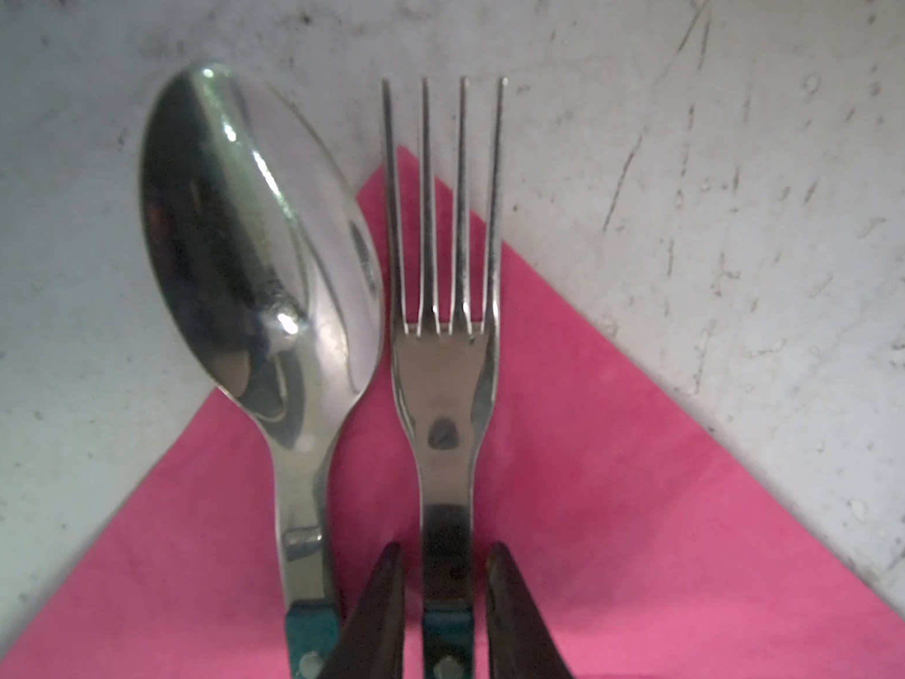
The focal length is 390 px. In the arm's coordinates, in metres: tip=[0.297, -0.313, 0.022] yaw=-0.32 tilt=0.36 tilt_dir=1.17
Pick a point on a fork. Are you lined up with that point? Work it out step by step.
Fork: at (447, 374)
Spot straight below the gripper: (445, 571)
Error right in the picture ≈ 0.001 m
Error up in the picture ≈ 0.045 m
Picture right, in the arm's axes = (cos(yaw), sin(yaw)) = (cos(-0.32), sin(-0.32)) = (0.949, -0.315)
Picture up, in the arm's axes = (-sin(yaw), cos(yaw)) = (0.315, 0.949)
Move = error right * picture right + error up * picture up = 0.001 * (0.949, -0.315) + 0.045 * (0.315, 0.949) = (0.015, 0.042) m
Target = tip + move = (0.297, -0.313) + (0.015, 0.042) = (0.312, -0.271) m
Length of the move = sqrt(0.015^2 + 0.042^2) = 0.045 m
Lined up (within 0.02 m)? 0.045 >= 0.02, so no
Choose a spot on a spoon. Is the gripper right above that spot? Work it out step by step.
Spoon: at (257, 253)
Spot straight below the gripper: (445, 571)
Error right in the picture ≈ -0.032 m
Error up in the picture ≈ 0.067 m
Picture right, in the arm's axes = (cos(yaw), sin(yaw)) = (cos(-0.32), sin(-0.32)) = (0.949, -0.315)
Picture up, in the arm's axes = (-sin(yaw), cos(yaw)) = (0.315, 0.949)
Move = error right * picture right + error up * picture up = -0.032 * (0.949, -0.315) + 0.067 * (0.315, 0.949) = (-0.009, 0.074) m
Target = tip + move = (0.297, -0.313) + (-0.009, 0.074) = (0.288, -0.239) m
Length of the move = sqrt((-0.009)^2 + 0.074^2) = 0.075 m
Lined up (within 0.02 m)? 0.075 >= 0.02, so no
